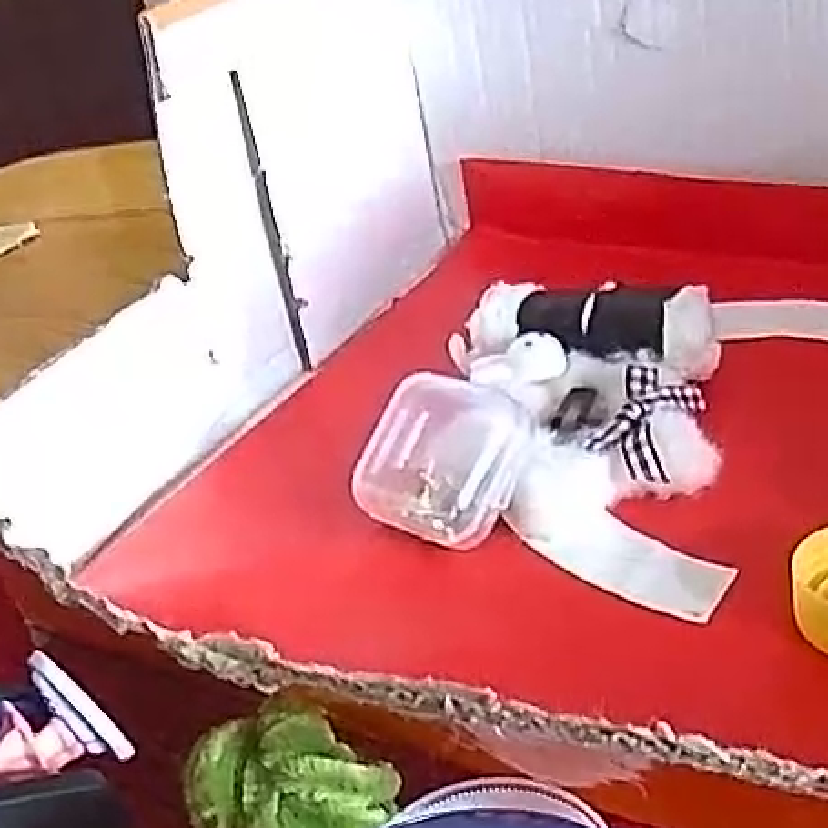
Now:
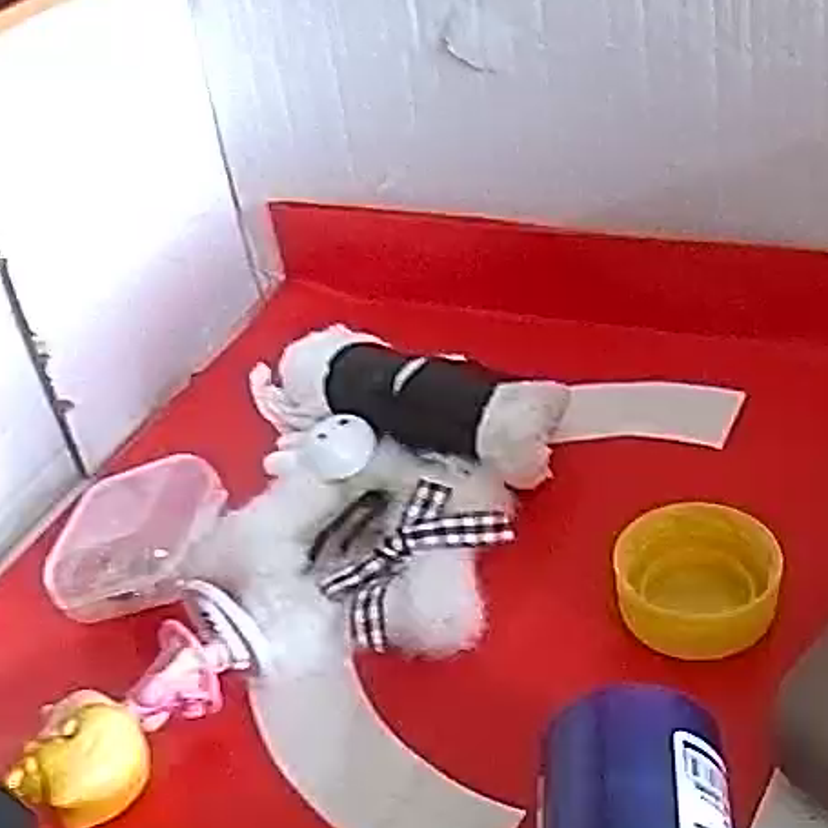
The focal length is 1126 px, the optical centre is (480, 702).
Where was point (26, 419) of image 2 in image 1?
[265, 310]
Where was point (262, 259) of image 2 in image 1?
[451, 209]
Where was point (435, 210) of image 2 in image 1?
[607, 165]
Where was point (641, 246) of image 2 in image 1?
[783, 192]
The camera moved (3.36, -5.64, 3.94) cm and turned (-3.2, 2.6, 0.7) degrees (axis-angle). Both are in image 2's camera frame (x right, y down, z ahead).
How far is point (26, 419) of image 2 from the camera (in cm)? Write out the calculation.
Match in image 1: (265, 310)
Lens distortion: too large to triangulate
Depth by eye: about 24.5 cm
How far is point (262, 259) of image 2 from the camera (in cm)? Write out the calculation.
Match in image 1: (451, 209)
Lens distortion: too large to triangulate
Depth by eye: about 29.6 cm
